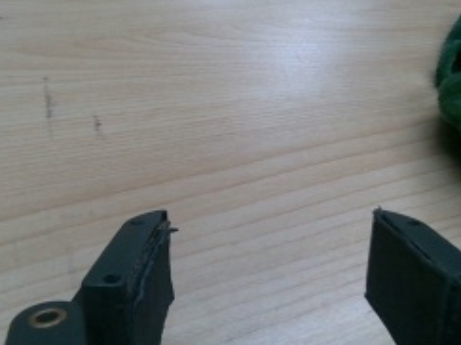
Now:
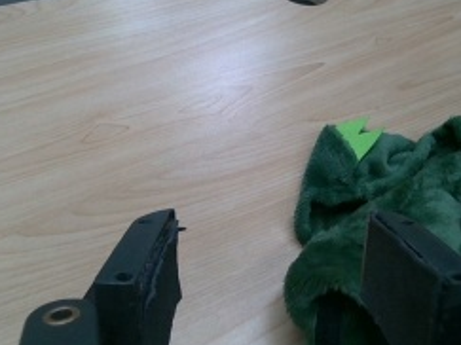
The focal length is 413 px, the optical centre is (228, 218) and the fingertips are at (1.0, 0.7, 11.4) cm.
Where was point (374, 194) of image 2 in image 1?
out of view
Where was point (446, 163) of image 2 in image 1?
out of view
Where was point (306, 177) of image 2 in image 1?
[449, 38]
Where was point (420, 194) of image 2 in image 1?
out of view
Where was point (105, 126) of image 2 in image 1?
out of view
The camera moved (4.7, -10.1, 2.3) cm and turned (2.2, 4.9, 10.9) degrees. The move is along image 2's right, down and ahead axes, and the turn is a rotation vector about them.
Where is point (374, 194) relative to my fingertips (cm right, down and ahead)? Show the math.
In image 1: out of view, so can't triangulate
Depth: about 23.3 cm
Right of the camera = (x - centre x) * depth / focal length = (374 - 228) * 23.3 / 413 = 8.2 cm
Down from the camera = (y - centre y) * depth / focal length = (194 - 218) * 23.3 / 413 = -1.4 cm
From the fingertips = (right, down, depth) - fingertips = (8.2, -1.4, 23.3) - (1.0, 0.7, 11.4) = (7.2, -2.1, 11.9) cm
Between the fingers? no
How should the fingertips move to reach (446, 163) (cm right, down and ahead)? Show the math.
In image 1: out of view, so can't triangulate
Depth: about 21.5 cm
Right of the camera: about 11.5 cm
Down from the camera: about -2.9 cm
From the fingertips = (right, down, depth) - fingertips = (11.5, -2.9, 21.5) - (1.0, 0.7, 11.4) = (10.5, -3.6, 10.1) cm
Between the fingers? no
